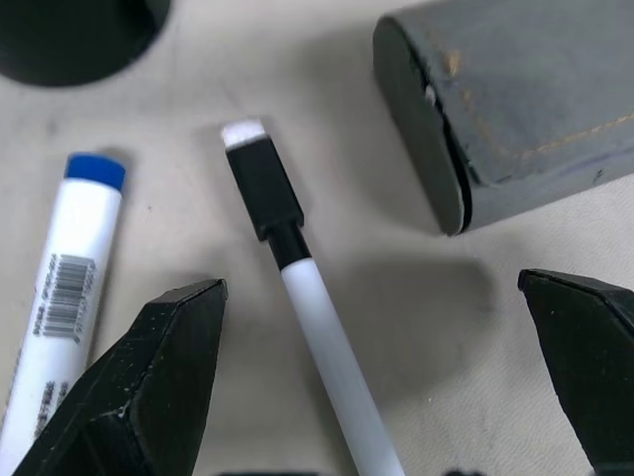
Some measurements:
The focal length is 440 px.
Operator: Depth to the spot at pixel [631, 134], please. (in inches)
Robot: About 3.8 in
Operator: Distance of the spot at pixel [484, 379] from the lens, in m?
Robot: About 0.104 m
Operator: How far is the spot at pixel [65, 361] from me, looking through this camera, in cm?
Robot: About 10.1 cm
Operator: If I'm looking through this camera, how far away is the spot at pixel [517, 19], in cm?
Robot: About 10.5 cm
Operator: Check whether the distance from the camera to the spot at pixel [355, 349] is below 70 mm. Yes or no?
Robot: No
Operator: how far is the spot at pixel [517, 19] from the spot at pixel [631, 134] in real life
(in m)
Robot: About 0.038 m
